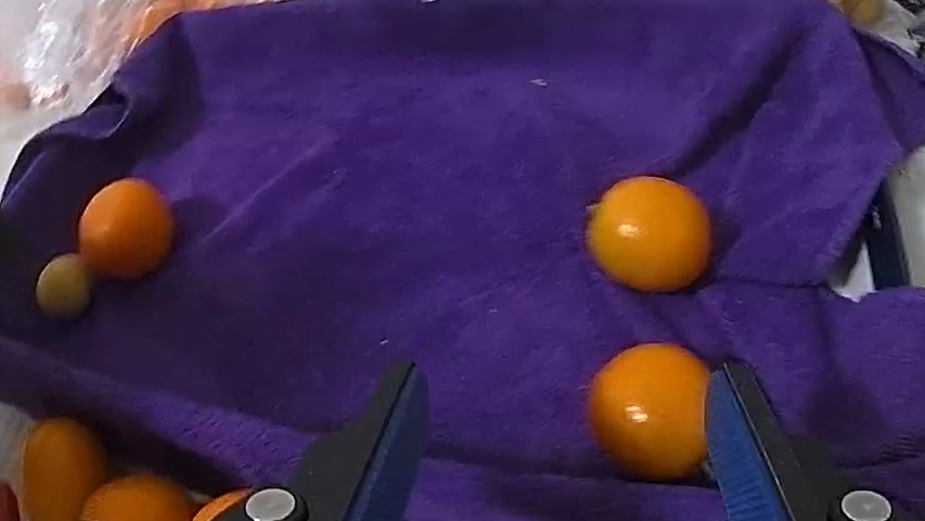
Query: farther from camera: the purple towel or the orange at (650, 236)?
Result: the purple towel
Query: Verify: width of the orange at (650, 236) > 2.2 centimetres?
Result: yes
